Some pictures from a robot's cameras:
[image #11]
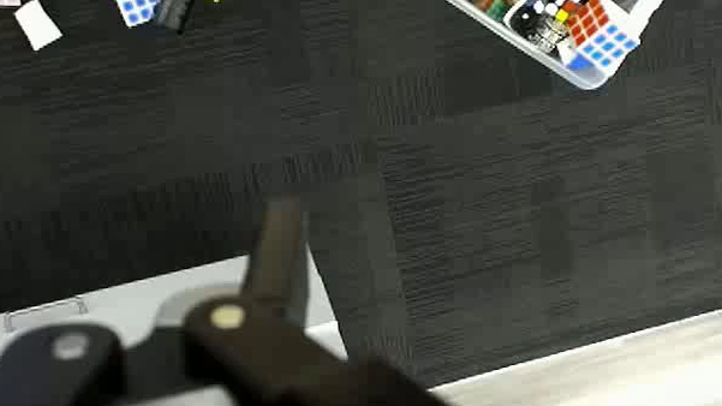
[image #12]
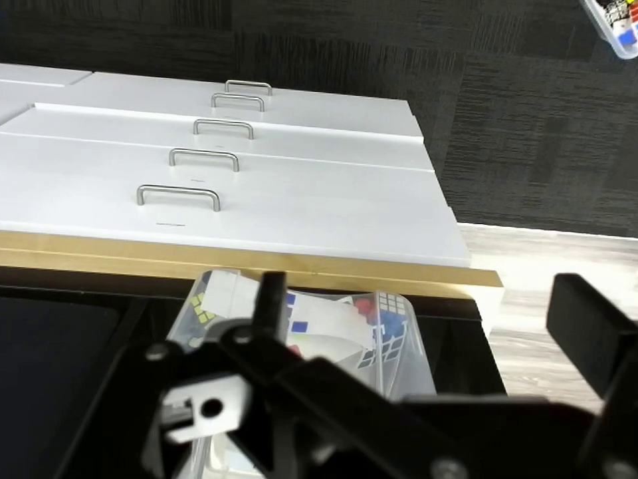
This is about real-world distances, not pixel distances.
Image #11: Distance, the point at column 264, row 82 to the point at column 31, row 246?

about 1.5 ft

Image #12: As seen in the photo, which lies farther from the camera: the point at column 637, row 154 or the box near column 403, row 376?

the point at column 637, row 154

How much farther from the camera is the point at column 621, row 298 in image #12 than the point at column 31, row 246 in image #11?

0.8 ft

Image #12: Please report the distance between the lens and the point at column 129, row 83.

about 3.9 ft

